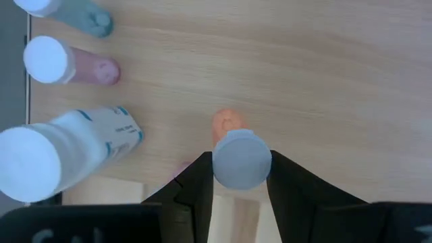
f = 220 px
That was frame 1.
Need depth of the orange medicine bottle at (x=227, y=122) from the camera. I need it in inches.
5.9 inches or so.
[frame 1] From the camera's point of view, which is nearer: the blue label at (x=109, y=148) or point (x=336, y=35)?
The blue label at (x=109, y=148), it seems.
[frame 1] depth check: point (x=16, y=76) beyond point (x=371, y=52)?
yes
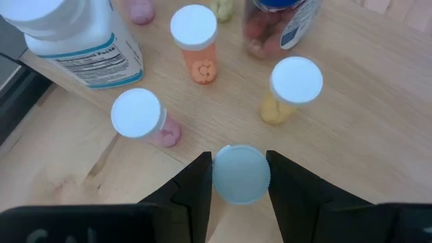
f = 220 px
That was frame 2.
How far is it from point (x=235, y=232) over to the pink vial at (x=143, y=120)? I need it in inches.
roughly 5.5 inches
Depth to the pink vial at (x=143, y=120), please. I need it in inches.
The pink vial at (x=143, y=120) sits about 4.3 inches away.
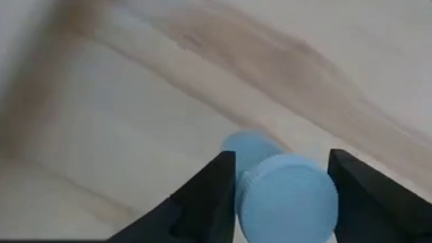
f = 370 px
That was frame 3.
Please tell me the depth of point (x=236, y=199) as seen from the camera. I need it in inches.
It's about 3.7 inches away.
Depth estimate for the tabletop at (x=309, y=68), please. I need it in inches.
Depth: 7.0 inches.
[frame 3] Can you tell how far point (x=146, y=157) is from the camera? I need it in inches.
I'd estimate 7.0 inches.
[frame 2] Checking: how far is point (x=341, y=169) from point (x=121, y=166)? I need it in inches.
Roughly 7.5 inches in a straight line.
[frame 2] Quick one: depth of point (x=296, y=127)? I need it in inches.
Its depth is about 6.6 inches.
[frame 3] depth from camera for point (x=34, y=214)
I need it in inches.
6.9 inches from the camera.
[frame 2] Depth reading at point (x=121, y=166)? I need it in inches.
It's about 8.3 inches away.
